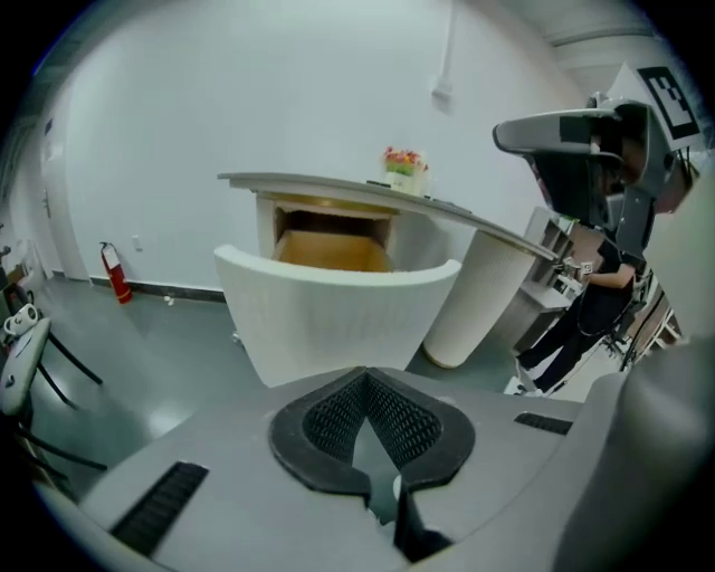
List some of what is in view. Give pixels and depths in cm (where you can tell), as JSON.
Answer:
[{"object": "table pedestal", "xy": [475, 302], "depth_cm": 64.4}, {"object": "seated person", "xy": [592, 307]}]

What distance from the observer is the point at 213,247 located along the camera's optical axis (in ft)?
2.442

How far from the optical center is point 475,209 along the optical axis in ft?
2.701

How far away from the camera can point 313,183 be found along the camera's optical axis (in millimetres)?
186

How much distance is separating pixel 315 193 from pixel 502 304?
31.76 inches

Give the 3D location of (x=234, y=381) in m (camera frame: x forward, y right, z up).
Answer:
(0.593, -0.568, -0.433)

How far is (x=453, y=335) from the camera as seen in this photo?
2.440 feet

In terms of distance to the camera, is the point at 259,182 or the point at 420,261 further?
the point at 420,261

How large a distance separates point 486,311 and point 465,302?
10.1 cm

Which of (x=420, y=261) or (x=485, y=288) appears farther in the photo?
(x=420, y=261)

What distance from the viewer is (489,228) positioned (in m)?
0.341

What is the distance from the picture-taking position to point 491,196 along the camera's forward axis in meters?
0.785

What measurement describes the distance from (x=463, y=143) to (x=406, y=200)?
2.758 feet

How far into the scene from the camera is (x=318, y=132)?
56.0cm

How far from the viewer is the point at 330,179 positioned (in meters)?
0.184

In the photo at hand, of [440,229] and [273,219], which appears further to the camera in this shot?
[440,229]

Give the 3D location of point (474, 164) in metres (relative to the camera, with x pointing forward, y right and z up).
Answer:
(0.686, 0.609, 0.648)

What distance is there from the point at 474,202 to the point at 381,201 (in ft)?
2.992
